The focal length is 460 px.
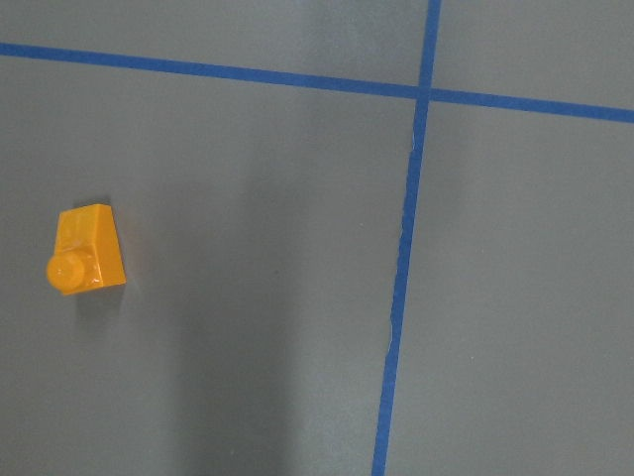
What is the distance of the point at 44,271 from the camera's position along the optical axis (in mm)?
364

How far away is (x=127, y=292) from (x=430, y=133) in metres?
0.27

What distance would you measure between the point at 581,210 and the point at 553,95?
92 millimetres

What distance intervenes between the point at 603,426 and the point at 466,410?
0.348 feet

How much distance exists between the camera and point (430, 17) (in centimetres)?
36.0

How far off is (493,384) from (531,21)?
284 millimetres

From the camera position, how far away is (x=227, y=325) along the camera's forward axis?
0.36m

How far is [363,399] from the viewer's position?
35.5 cm

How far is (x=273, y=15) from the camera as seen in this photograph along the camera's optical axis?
0.36 metres

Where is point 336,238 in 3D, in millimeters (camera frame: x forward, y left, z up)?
(358, -14, -2)

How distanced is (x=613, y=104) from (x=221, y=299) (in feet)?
1.12

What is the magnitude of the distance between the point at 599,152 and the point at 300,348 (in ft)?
0.91

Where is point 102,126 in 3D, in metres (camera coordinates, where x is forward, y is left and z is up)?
(0.365, 0.172, 0.088)

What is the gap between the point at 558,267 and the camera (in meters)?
0.35

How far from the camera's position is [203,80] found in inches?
14.33

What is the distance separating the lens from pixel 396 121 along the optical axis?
35.9 cm

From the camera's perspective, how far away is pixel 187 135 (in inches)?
14.30

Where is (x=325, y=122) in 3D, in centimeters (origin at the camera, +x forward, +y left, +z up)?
(36.0, -0.6, 9.0)
